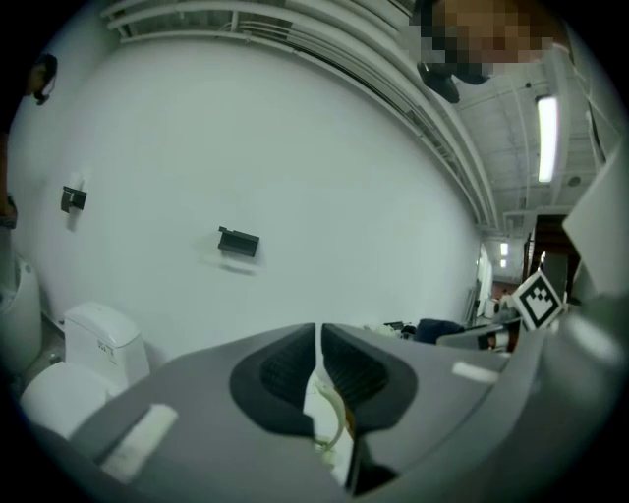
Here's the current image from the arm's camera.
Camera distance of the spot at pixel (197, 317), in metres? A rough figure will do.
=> 0.57 metres.
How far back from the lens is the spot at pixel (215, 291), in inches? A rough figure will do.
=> 24 inches.
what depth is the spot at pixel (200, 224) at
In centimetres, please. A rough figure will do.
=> 57 centimetres.
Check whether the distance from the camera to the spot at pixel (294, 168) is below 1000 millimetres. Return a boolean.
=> True
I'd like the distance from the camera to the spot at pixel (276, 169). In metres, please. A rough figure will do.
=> 0.68 metres.
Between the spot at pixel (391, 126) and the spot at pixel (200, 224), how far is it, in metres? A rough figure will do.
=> 1.63 metres.
